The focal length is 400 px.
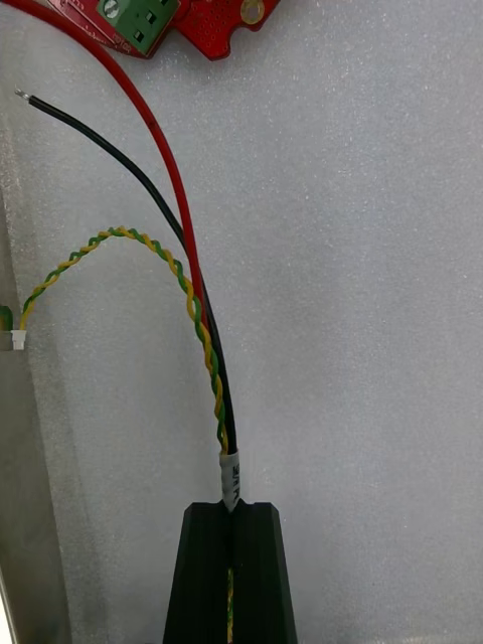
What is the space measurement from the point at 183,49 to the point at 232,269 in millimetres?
61

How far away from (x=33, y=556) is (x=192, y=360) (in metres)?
0.078

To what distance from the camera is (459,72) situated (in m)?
0.105

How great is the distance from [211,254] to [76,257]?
40 millimetres

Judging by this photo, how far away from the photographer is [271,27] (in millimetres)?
105

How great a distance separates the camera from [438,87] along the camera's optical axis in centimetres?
10.6

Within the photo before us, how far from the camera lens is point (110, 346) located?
4.84 inches

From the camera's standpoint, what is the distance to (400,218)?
0.370 ft

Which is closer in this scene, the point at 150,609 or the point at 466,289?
the point at 466,289

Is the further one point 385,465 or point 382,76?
point 385,465

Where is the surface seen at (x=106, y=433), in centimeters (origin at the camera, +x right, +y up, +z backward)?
(-4.1, -3.6, -12.8)

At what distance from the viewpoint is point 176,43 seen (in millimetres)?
106

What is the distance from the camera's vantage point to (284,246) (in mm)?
116

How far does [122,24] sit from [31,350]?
0.309 feet

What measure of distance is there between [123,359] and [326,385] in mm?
64

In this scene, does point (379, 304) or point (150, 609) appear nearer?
point (379, 304)

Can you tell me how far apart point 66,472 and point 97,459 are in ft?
0.037

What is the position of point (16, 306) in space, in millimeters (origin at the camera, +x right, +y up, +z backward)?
(-66, 5, -120)

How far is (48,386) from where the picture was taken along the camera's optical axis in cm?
12.6

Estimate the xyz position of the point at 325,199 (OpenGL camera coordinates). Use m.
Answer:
(0.026, 0.035, -0.113)

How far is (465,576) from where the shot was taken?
134 mm
